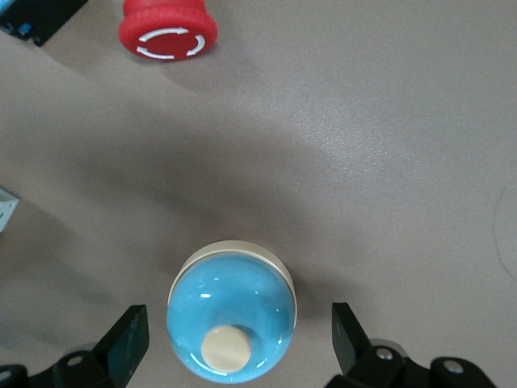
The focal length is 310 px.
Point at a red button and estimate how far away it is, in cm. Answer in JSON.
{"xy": [168, 31], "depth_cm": 11.7}
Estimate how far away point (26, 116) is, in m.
0.15
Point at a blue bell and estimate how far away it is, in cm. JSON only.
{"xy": [232, 318], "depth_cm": 12.3}
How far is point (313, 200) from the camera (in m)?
0.15
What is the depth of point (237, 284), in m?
0.13
